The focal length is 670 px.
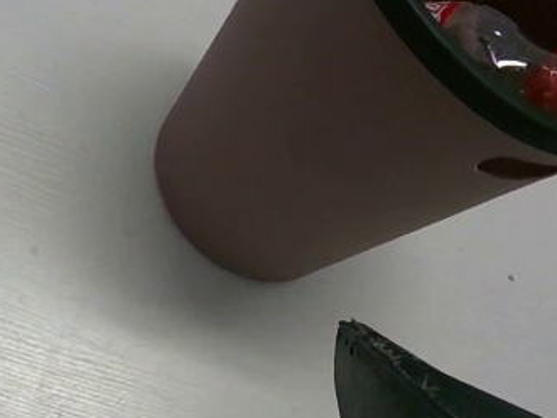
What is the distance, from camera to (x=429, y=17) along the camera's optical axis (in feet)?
0.810

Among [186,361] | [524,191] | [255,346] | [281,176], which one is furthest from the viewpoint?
[524,191]

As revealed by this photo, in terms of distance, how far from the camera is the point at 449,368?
525mm

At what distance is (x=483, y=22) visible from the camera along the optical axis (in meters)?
0.287

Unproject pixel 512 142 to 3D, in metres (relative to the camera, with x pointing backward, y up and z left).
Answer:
(-0.269, 0.025, -0.087)

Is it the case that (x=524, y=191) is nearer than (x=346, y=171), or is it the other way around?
(x=346, y=171)

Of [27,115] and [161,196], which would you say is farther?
[161,196]

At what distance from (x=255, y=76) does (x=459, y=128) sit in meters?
0.102

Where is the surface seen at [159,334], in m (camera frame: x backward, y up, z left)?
(-0.410, -0.079, 0.075)

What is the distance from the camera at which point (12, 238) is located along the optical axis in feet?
1.258

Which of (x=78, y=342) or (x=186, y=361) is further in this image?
(x=186, y=361)

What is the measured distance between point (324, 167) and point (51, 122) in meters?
0.205

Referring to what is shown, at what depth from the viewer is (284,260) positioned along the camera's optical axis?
41.9 centimetres

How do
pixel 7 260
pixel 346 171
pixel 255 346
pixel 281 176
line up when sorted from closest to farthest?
pixel 346 171 → pixel 281 176 → pixel 7 260 → pixel 255 346

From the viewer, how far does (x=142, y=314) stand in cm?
40.9

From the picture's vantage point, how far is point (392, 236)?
381 mm

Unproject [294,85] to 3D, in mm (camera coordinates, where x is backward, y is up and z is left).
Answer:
(-304, 55, -6)

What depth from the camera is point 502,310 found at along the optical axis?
1.897ft

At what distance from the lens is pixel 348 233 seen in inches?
14.62

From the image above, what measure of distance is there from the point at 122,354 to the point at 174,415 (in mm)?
49

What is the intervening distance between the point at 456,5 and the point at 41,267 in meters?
0.262

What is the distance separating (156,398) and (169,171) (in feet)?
0.477

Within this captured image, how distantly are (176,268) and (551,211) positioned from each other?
39.3 centimetres
